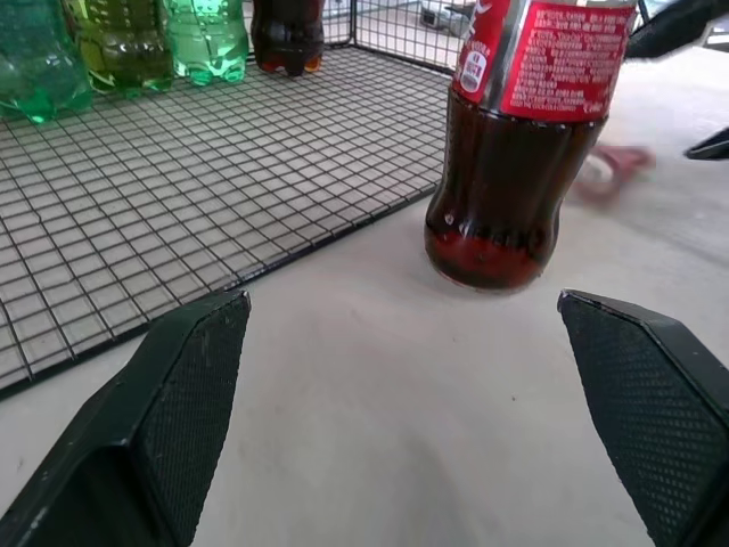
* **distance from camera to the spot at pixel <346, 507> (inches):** 5
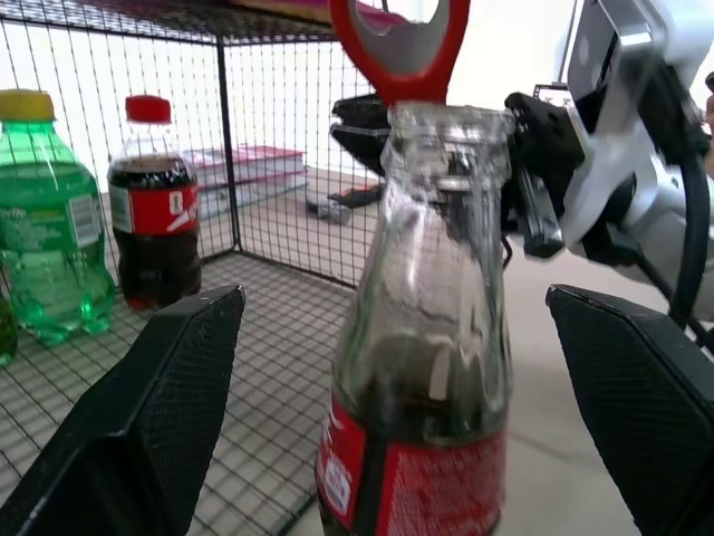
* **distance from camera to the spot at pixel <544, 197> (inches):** 6
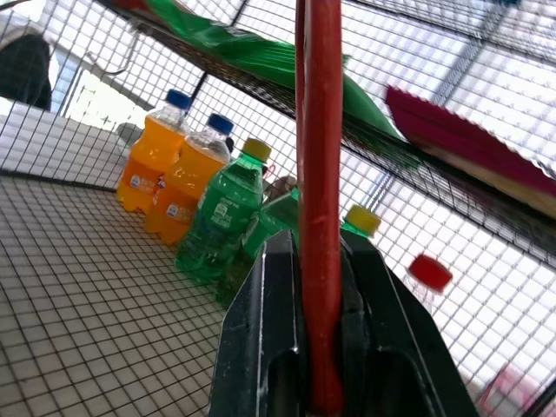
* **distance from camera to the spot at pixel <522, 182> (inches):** 4
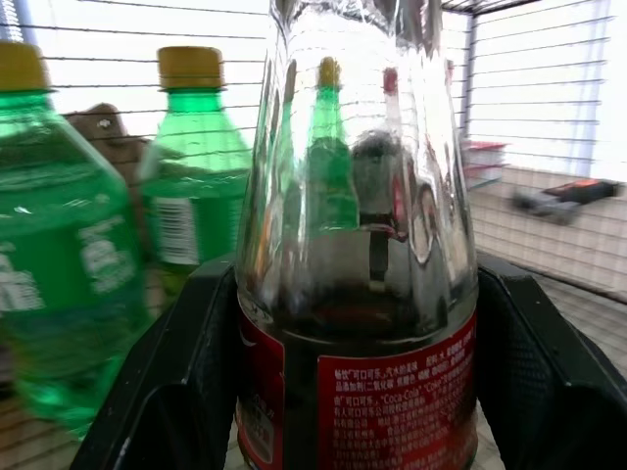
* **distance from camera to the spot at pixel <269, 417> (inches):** 3
